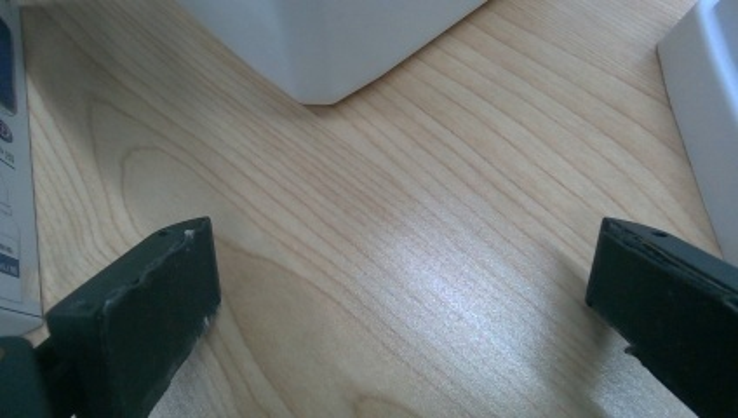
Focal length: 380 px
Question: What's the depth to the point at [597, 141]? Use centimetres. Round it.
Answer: About 12 centimeters.

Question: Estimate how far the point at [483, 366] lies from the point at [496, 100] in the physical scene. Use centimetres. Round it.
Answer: About 8 centimeters.

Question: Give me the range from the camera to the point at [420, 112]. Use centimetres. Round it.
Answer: About 12 centimeters.

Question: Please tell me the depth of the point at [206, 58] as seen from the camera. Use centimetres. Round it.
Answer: About 14 centimeters.

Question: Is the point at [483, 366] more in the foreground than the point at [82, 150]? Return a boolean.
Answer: True

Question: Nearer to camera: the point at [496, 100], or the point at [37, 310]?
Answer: The point at [37, 310].

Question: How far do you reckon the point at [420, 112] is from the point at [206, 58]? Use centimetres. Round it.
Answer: About 8 centimeters.

